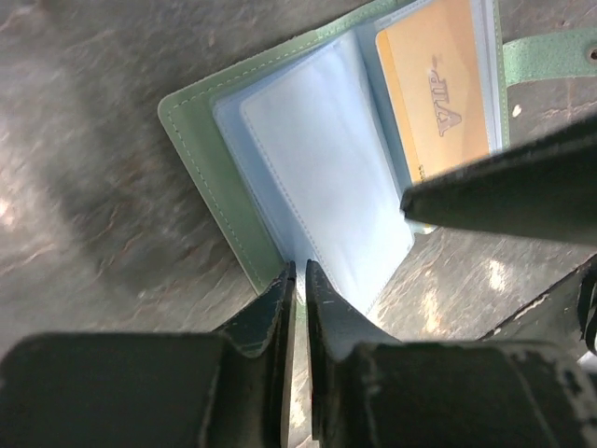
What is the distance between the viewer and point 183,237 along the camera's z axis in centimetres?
12.8

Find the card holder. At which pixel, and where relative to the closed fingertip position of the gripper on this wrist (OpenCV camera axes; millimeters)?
(210, 158), offset (-30, -42, -25)

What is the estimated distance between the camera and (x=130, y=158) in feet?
0.368

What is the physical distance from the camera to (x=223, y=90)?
119mm

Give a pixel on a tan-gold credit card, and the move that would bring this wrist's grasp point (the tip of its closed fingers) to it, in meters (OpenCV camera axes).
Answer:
(434, 90), offset (0.055, -0.075, -0.001)

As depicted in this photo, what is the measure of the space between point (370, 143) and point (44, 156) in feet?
0.360

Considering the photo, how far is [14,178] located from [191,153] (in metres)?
0.049

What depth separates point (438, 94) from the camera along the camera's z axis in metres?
0.150

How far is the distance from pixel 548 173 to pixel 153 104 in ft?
0.351

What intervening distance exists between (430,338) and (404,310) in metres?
0.038

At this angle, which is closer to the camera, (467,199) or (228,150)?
(467,199)

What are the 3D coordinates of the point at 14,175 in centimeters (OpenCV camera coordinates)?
(-7.9, -1.3, 9.9)

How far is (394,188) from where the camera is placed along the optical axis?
0.158 meters

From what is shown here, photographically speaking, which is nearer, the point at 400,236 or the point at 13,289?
the point at 13,289

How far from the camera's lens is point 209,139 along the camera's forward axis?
122mm

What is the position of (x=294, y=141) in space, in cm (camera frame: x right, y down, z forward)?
(-0.3, -3.0, 13.1)

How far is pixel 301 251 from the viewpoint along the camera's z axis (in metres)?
0.147

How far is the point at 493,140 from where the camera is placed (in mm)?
173

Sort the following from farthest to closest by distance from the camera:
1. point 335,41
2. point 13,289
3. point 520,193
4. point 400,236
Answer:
point 400,236 > point 335,41 > point 13,289 > point 520,193
